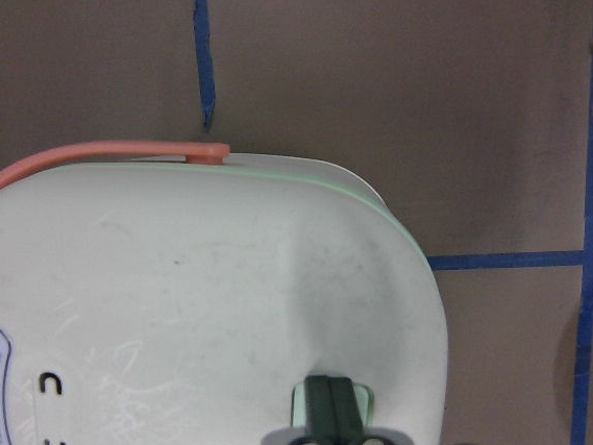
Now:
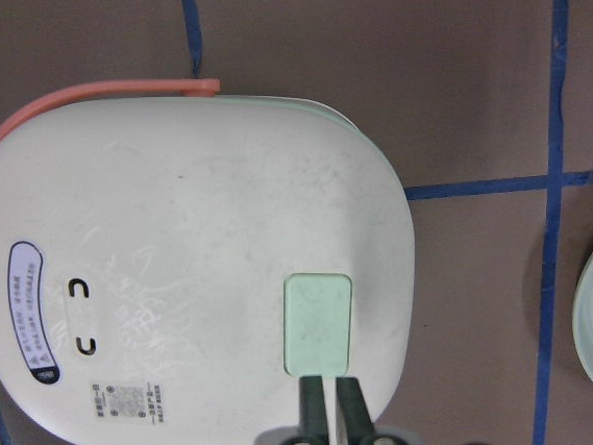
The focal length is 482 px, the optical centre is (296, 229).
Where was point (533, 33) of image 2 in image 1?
[569, 100]
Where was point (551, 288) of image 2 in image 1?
[586, 373]
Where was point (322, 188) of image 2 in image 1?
[343, 283]
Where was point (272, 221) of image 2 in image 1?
[282, 319]
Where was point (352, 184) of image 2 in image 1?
[379, 280]
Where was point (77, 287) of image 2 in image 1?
[49, 382]
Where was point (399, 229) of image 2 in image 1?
[433, 333]
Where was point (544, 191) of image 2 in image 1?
[579, 267]
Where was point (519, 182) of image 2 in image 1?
[552, 257]
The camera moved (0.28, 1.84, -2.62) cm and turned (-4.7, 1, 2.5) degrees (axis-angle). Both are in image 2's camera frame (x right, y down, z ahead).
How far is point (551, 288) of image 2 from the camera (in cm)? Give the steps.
Same point in image 1: (586, 373)
Lens distortion: small
Without the rotation = (586, 373) rotated by (4.7, -1, -2.5) degrees = (574, 318)
Shift in y = 318 - 288 = 30 px
Pixels from centre = 318 - 229 = 89 px
Depth = (focal length * move down - pixels from centre * move ahead) / shift = (482 * 1.84 - 89 * (-2.62)) / 30 = (886.88 - (-233.18)) / 30 = 1120.06 / 30 = 37.3 cm
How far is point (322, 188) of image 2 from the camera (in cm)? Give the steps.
Same point in image 1: (343, 283)
Lens distortion: small
Without the rotation = (343, 283) rotated by (4.7, -1, -2.5) degrees = (336, 241)
Shift in y = 241 - 188 = 53 px
Pixels from centre = 241 - 229 = 12 px
Depth = (focal length * move down - pixels from centre * move ahead) / shift = (482 * 1.84 - 12 * (-2.62)) / 53 = (886.88 - (-31.44)) / 53 = 918.32 / 53 = 17.3 cm
